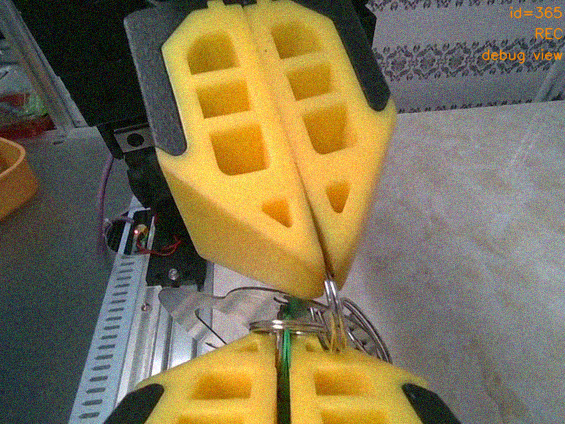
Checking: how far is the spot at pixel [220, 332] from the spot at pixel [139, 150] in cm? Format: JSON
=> {"estimate_cm": 28.7}
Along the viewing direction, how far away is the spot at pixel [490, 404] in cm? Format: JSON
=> {"estimate_cm": 32.0}
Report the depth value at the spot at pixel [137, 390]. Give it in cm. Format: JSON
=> {"estimate_cm": 6.3}
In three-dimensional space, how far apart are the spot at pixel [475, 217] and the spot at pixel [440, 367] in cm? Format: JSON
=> {"estimate_cm": 23.3}
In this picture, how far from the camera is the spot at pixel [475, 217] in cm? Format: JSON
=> {"estimate_cm": 48.5}
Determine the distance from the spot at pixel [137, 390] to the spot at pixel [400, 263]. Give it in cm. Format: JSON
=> {"estimate_cm": 41.0}
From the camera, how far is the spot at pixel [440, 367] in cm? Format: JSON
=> {"estimate_cm": 34.5}
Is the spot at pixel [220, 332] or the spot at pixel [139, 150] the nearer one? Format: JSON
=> {"estimate": "spot at pixel [139, 150]"}
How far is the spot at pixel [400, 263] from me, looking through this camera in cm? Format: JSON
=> {"estimate_cm": 43.3}
